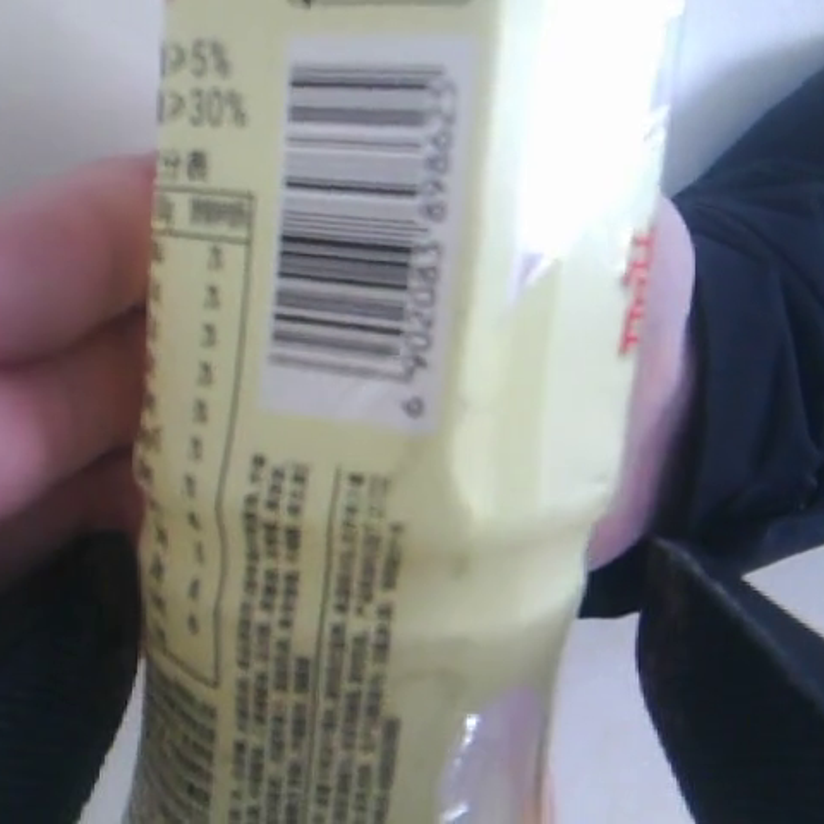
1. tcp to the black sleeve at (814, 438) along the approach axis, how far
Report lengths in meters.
0.064 m
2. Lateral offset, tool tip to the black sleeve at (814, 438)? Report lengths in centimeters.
8.8 cm right
